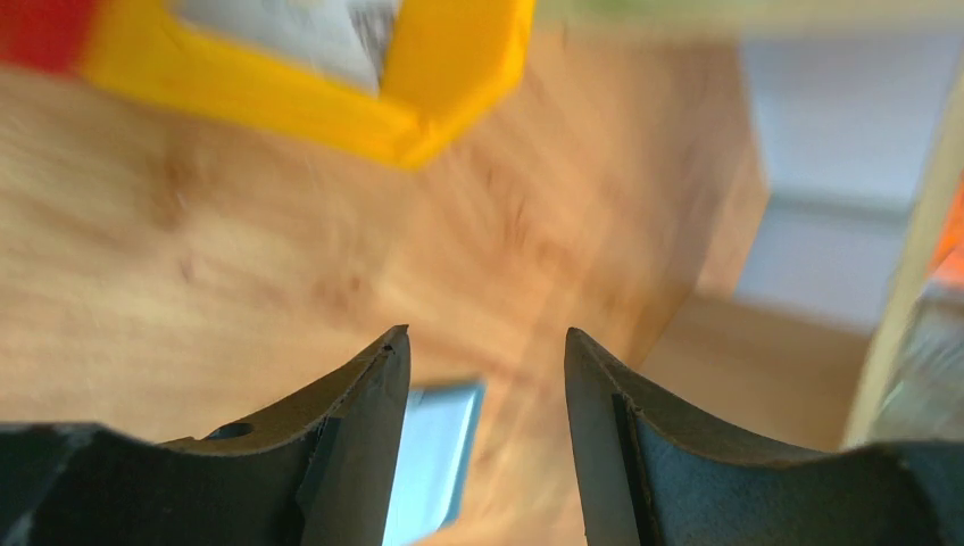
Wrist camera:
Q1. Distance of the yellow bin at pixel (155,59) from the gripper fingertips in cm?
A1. It measures 11.8 cm.

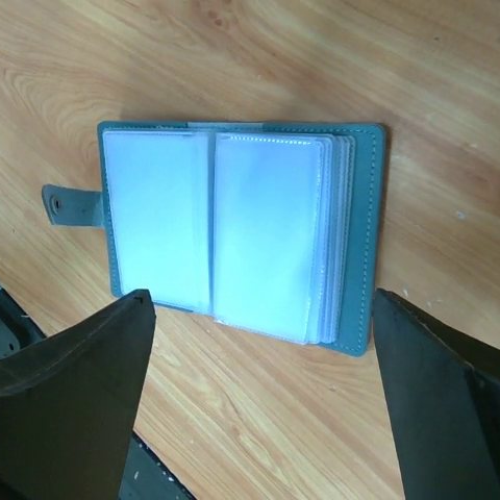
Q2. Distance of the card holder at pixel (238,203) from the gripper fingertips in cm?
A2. It measures 7.5 cm.

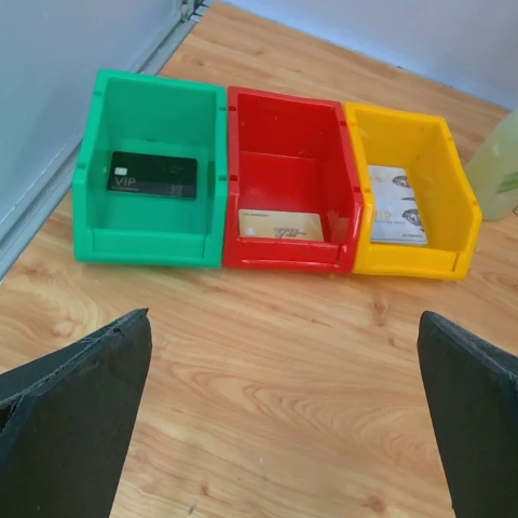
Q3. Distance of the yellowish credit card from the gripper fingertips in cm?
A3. It measures 32.7 cm.

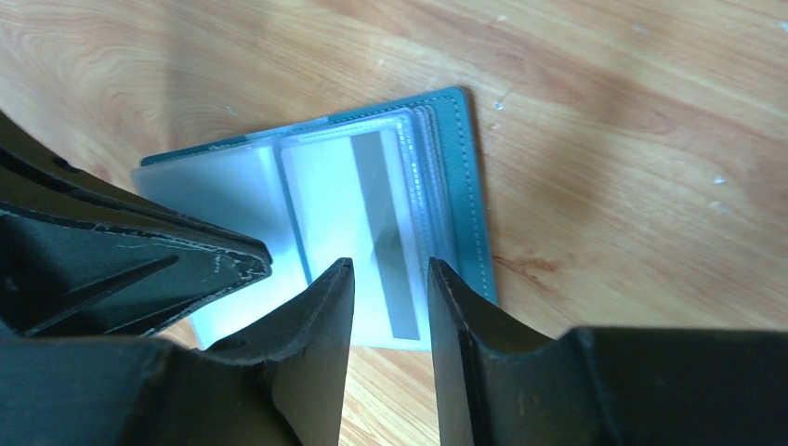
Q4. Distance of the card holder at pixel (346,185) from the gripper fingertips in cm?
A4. It measures 3.5 cm.

